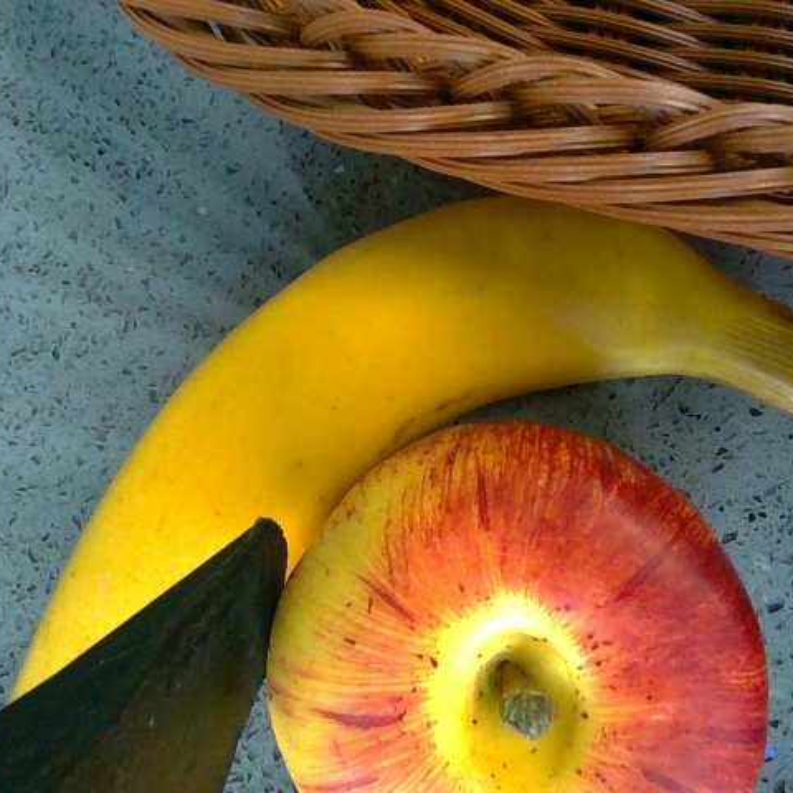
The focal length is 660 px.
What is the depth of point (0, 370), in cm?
16.4
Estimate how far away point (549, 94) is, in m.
0.084
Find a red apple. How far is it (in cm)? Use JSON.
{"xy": [514, 612], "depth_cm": 8.2}
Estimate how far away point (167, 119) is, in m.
0.168
